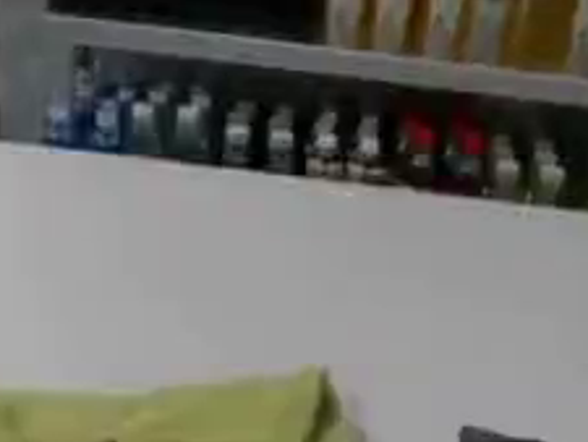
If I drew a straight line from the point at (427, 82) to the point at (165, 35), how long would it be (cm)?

The point at (427, 82) and the point at (165, 35) sit about 39.7 cm from each other.

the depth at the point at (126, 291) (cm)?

The estimated depth of the point at (126, 291) from the camera is 46.6 cm.

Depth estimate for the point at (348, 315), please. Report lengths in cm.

From the viewpoint of this photo, the point at (348, 315) is 46.9 cm away.

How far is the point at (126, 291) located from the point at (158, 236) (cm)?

The 3D distance between the point at (126, 291) and the point at (158, 236) comes to 7.2 cm.

